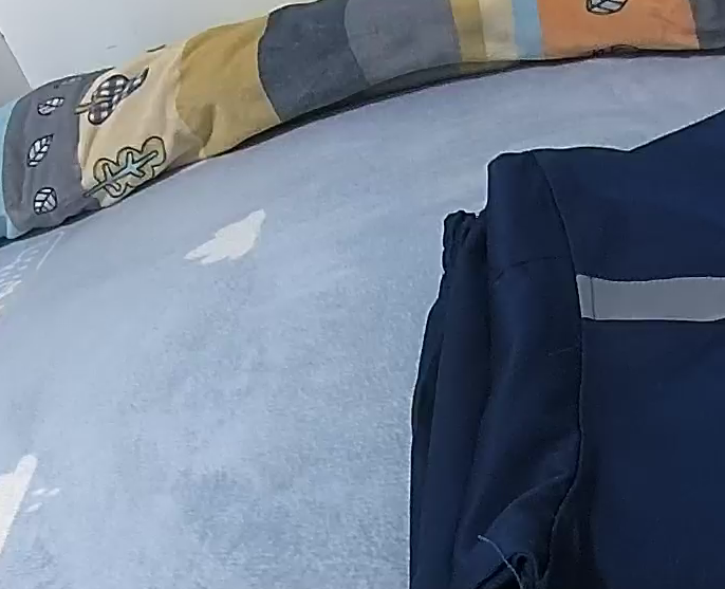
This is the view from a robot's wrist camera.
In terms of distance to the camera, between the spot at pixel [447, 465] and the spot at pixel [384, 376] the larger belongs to the spot at pixel [384, 376].
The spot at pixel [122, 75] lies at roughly 800 mm from the camera.
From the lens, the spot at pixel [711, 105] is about 500 mm away.
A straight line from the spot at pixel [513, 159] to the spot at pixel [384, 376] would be 131 mm long.
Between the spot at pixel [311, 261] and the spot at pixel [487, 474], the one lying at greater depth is the spot at pixel [311, 261].
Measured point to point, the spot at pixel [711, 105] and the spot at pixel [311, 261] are 372 mm apart.
